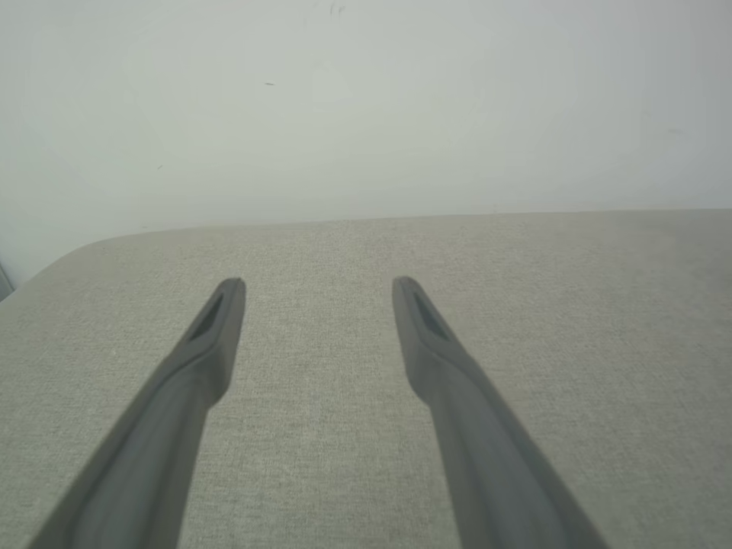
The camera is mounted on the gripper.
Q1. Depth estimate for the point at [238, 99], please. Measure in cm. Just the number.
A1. 56.5

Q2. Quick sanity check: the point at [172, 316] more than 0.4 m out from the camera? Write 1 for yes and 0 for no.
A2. 0

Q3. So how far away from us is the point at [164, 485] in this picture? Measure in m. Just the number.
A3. 0.059

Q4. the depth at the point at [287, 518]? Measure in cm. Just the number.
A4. 18.6

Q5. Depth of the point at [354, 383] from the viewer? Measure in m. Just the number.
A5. 0.254

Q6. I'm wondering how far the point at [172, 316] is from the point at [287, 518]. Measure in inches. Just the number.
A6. 7.9

